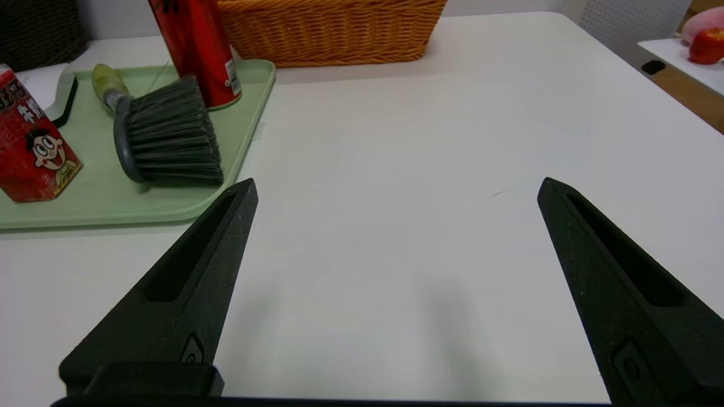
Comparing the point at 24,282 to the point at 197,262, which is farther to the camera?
the point at 24,282

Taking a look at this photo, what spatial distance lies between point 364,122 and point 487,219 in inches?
6.11

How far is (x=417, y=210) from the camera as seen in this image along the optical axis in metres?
0.248

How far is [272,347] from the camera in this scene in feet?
0.598

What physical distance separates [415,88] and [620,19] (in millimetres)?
1417

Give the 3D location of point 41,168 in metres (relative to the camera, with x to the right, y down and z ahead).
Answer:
(-0.236, -0.029, 0.266)

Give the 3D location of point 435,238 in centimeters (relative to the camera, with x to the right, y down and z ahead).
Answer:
(4.3, 1.9, 22.8)

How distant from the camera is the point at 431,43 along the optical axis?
500 millimetres

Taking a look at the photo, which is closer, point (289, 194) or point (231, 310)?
point (231, 310)

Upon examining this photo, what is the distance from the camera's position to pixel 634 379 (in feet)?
0.253

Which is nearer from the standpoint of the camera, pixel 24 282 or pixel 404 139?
pixel 24 282

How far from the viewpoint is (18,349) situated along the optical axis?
0.189 m

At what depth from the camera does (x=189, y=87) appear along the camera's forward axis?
28.7 cm

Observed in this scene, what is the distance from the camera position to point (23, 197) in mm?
270

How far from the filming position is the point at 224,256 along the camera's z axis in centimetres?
9.9

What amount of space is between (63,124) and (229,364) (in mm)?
343

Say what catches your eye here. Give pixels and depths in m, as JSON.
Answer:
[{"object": "tray", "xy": [170, 208], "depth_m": 0.262}]

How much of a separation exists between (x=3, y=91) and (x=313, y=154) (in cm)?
20.7
